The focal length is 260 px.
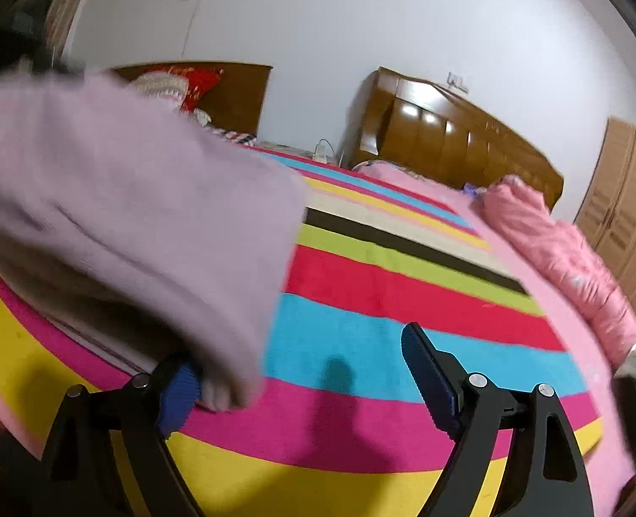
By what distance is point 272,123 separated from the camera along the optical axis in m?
1.48

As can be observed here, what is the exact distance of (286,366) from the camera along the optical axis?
141 mm

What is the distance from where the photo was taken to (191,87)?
3.516 feet

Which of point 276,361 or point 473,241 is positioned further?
point 473,241

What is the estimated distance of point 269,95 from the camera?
1.37 m

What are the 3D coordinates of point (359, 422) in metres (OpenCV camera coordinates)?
(0.023, 0.088, 0.120)

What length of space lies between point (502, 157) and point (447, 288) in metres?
1.77

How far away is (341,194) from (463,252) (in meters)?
0.22

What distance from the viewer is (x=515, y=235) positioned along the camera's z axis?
0.85 m

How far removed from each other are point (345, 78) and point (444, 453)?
5.618 feet

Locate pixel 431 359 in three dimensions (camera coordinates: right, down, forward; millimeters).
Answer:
(42, 37, 85)

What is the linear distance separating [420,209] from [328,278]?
0.33m

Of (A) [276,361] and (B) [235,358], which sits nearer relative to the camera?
(B) [235,358]

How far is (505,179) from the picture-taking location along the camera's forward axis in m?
1.09

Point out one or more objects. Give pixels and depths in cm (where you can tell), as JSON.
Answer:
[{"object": "pink quilt", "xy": [557, 249]}, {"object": "wooden headboard", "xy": [439, 135], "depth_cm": 136.3}, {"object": "pants", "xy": [121, 215]}, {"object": "sheet", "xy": [396, 284], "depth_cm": 24.6}]

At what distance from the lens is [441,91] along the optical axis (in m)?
1.27

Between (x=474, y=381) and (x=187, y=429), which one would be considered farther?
(x=187, y=429)

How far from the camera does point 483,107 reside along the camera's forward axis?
4.407 ft
